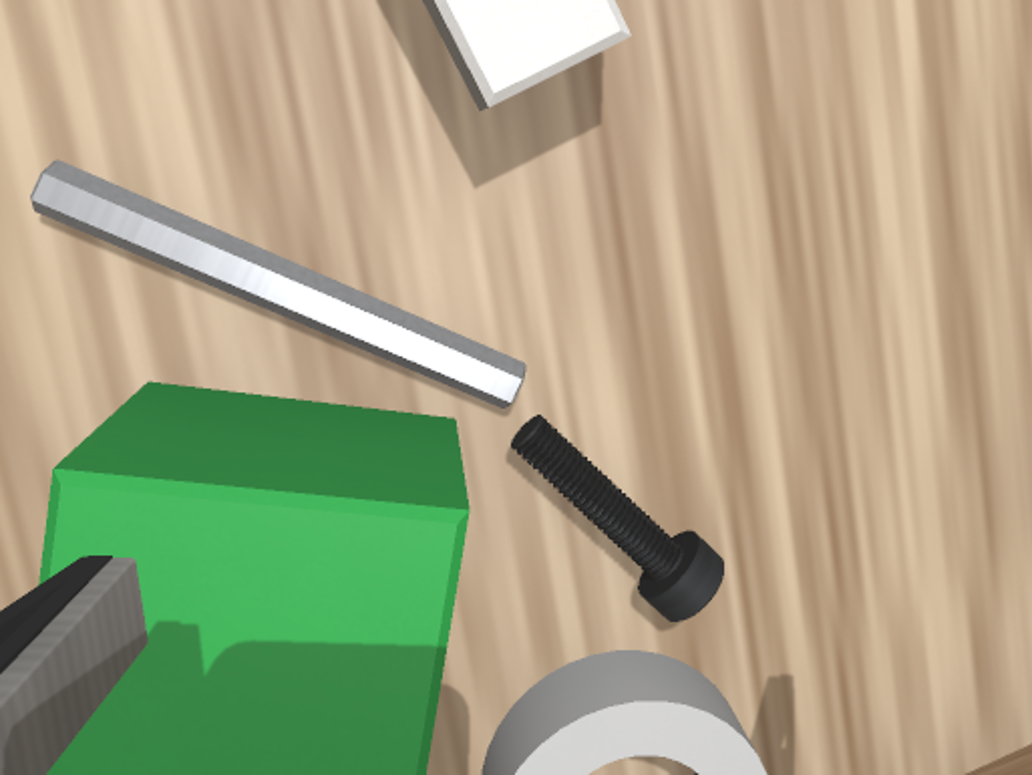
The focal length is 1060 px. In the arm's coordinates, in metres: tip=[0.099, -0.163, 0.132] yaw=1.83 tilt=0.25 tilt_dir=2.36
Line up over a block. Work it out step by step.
Block: pixel (268, 580)
Where the gripper would land: (531, 367)
Offset right in the picture: about -0.040 m
Offset up in the picture: about -0.015 m
Picture right, in the arm's axes = (cos(yaw), sin(yaw)) = (cos(1.83), sin(1.83)) = (-0.256, 0.967)
Picture up, in the arm's axes = (-sin(yaw), cos(yaw)) = (-0.967, -0.256)
Move = offset right * picture right + offset up * picture up = -0.040 * (-0.256, 0.967) + (-0.015) * (-0.967, -0.256) = (0.025, -0.035) m
Target = tip + move = (0.099, -0.163) + (0.025, -0.035) = (0.124, -0.198) m
Distance to move = sqrt(0.025^2 + (-0.035)^2) = 0.043 m
Lined up already (within 0.02 m)? 0.043 >= 0.02, so no
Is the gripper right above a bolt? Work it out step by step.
Bolt: pixel (664, 560)
Where the gripper would land: (531, 367)
Offset right in the picture: about 0.022 m
Offset up in the picture: about -0.035 m
Picture right, in the arm's axes = (cos(yaw), sin(yaw)) = (cos(1.83), sin(1.83)) = (-0.256, 0.967)
Picture up, in the arm's axes = (-sin(yaw), cos(yaw)) = (-0.967, -0.256)
Move = offset right * picture right + offset up * picture up = 0.022 * (-0.256, 0.967) + (-0.035) * (-0.967, -0.256) = (0.028, 0.030) m
Target = tip + move = (0.099, -0.163) + (0.028, 0.030) = (0.127, -0.133) m
Distance to move = sqrt(0.028^2 + 0.030^2) = 0.041 m
Lined up (within 0.02 m)? 0.041 >= 0.02, so no
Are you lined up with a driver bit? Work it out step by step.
Driver bit: pixel (274, 282)
Where the gripper would land: (531, 367)
Offset right in the picture: about -0.043 m
Offset up in the picture: about 0.018 m
Picture right, in the arm's axes = (cos(yaw), sin(yaw)) = (cos(1.83), sin(1.83)) = (-0.256, 0.967)
Picture up, in the arm's axes = (-sin(yaw), cos(yaw)) = (-0.967, -0.256)
Move = offset right * picture right + offset up * picture up = -0.043 * (-0.256, 0.967) + 0.018 * (-0.967, -0.256) = (-0.006, -0.046) m
Target = tip + move = (0.099, -0.163) + (-0.006, -0.046) = (0.093, -0.209) m
Distance to move = sqrt((-0.006)^2 + (-0.046)^2) = 0.046 m
Lined up (within 0.02 m)? 0.046 >= 0.02, so no
